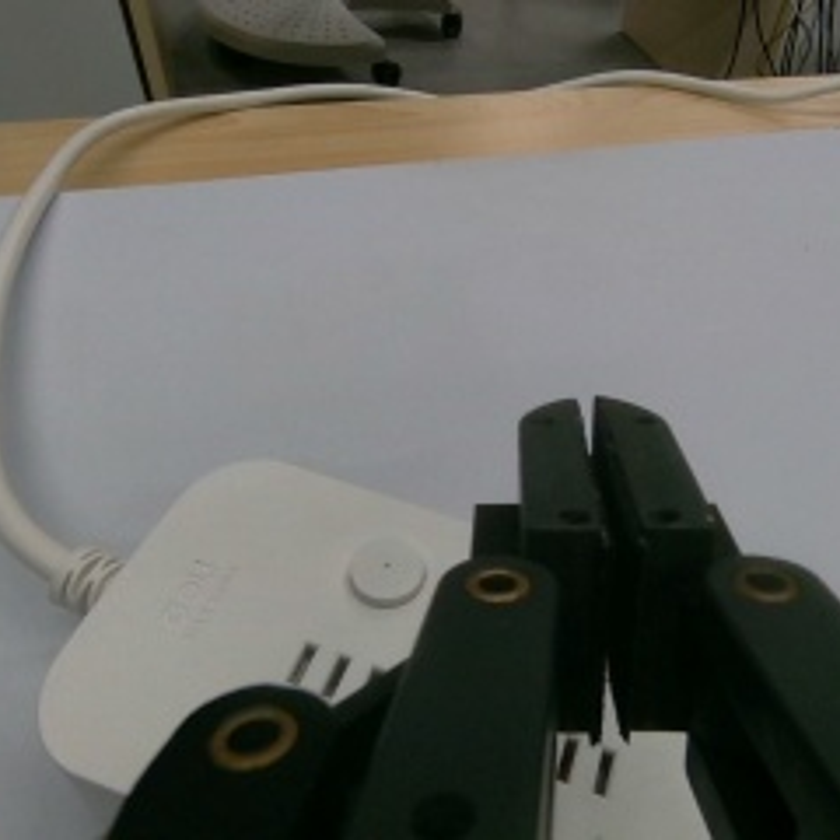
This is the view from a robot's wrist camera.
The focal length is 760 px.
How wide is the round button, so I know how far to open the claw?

0.6 inches

